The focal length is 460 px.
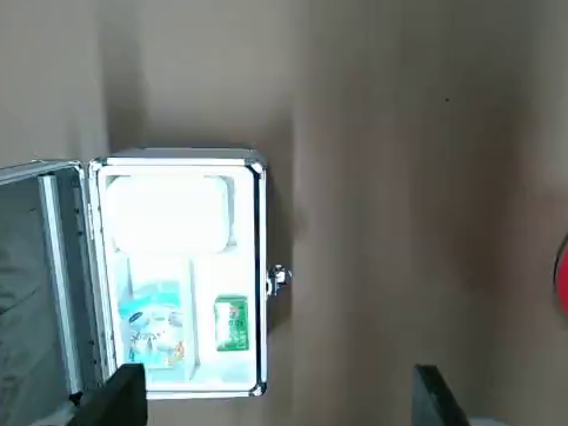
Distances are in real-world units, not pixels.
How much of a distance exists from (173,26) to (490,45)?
0.364 metres

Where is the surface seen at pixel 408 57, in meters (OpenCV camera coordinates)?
(0.144, -0.180, 0.525)

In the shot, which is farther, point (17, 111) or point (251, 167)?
point (17, 111)

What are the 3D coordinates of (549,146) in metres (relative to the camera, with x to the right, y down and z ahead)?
(0.333, -0.083, 0.554)

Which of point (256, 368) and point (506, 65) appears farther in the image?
point (506, 65)

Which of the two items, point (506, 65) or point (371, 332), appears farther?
point (371, 332)

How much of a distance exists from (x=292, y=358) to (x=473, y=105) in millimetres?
397

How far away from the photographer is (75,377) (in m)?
0.463

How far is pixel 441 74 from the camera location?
1.740ft

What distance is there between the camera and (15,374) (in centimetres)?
37.6

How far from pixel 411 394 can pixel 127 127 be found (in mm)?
514

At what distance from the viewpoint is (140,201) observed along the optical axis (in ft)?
1.428

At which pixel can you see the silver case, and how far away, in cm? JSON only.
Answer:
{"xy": [175, 271], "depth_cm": 48.0}

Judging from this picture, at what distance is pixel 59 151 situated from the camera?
0.538 m

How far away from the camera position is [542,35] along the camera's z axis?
1.717ft

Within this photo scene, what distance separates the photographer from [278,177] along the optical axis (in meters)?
0.553

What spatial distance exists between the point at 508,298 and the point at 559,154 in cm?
19.9

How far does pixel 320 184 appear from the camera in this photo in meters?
0.556
